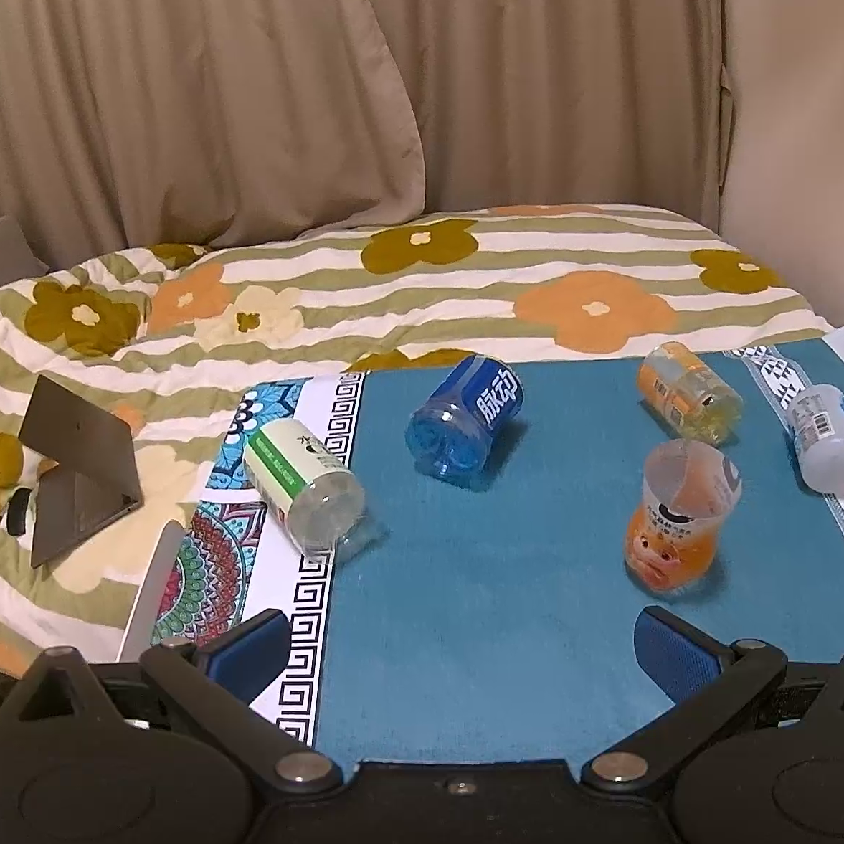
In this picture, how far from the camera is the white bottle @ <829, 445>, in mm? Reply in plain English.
The z-distance from the camera to the white bottle @ <829, 445> is 336 mm.
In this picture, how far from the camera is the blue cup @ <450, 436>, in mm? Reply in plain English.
The z-distance from the camera to the blue cup @ <450, 436> is 375 mm.
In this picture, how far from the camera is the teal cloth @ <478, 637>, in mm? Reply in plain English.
The z-distance from the camera to the teal cloth @ <478, 637> is 322 mm.
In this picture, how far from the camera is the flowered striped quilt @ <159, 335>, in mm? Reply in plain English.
The z-distance from the camera to the flowered striped quilt @ <159, 335> is 1010 mm.
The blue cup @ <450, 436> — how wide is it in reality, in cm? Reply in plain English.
A gripper closing on the blue cup @ <450, 436> needs an opening of about 5.5 cm.
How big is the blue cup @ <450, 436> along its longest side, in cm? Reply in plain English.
The overall length of the blue cup @ <450, 436> works out to 10.2 cm.
